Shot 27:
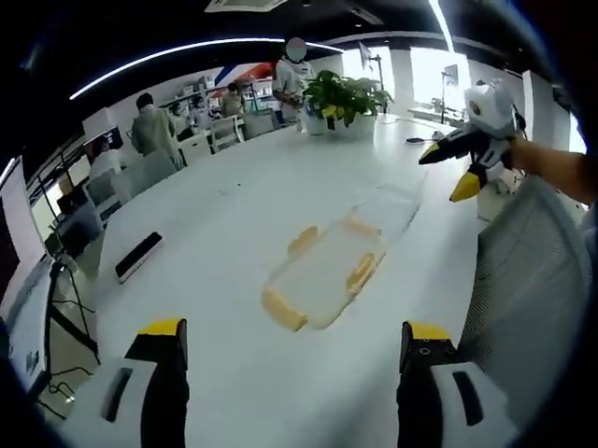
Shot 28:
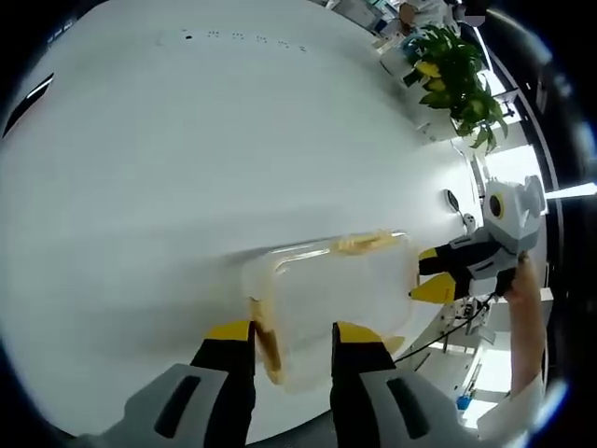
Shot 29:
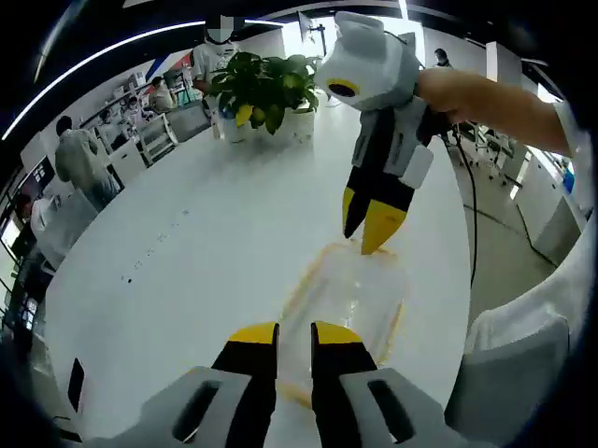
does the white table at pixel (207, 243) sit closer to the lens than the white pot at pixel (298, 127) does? Yes
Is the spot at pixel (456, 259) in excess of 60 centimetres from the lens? No
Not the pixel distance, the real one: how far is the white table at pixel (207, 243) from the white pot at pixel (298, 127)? Approximately 44.0 centimetres
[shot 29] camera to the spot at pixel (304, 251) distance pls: Approximately 32.4 centimetres
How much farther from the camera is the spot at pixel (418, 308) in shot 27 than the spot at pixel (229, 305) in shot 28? 2.6 centimetres
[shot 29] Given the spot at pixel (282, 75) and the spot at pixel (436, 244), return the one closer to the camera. The spot at pixel (436, 244)
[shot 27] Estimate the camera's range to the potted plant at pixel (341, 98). Approximately 68.6 centimetres
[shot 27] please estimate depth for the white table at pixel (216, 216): Approximately 43.6 centimetres
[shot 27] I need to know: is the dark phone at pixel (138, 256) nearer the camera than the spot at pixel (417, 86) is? Yes
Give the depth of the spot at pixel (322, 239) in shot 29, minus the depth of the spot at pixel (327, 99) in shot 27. -37.1 centimetres
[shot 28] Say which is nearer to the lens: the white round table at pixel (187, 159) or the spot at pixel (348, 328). The spot at pixel (348, 328)
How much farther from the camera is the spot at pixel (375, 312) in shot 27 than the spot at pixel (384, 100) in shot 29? 9.6 centimetres
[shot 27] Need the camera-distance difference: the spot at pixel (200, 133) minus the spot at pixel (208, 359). Approximately 240.5 centimetres
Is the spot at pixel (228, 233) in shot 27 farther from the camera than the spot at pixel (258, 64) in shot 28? Yes
